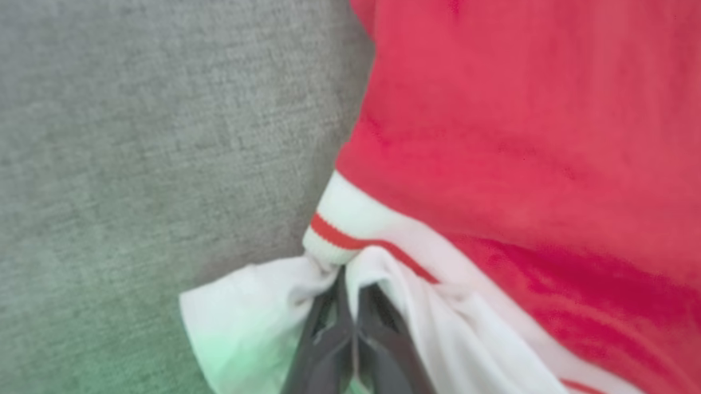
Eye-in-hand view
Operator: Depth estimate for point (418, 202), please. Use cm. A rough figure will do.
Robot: I'd say 10 centimetres.
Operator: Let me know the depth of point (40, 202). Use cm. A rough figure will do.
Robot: 8 centimetres.
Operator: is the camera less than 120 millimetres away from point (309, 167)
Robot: yep
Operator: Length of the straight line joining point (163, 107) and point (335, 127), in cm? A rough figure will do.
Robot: I get 4 centimetres.
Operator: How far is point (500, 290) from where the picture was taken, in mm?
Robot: About 103 millimetres.
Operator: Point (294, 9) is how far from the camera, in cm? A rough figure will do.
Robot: Approximately 9 centimetres.
